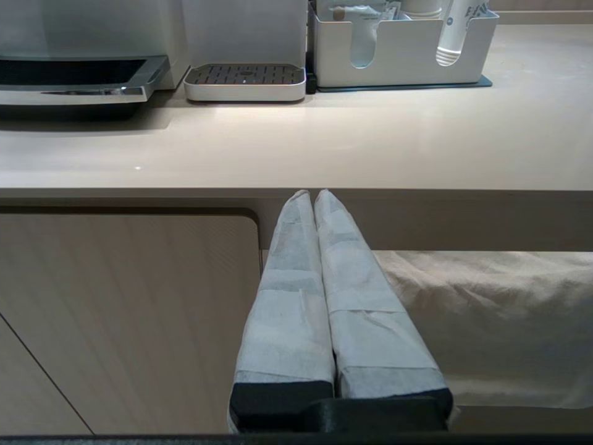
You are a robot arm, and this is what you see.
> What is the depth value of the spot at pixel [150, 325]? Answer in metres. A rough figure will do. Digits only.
0.61
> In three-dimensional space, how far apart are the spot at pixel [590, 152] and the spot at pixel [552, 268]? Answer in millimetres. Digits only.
330
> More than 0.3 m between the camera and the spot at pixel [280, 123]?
yes
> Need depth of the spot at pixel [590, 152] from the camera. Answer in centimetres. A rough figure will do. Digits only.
52
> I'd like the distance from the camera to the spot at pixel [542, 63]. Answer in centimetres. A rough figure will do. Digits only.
77
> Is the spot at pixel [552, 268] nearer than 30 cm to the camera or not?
no
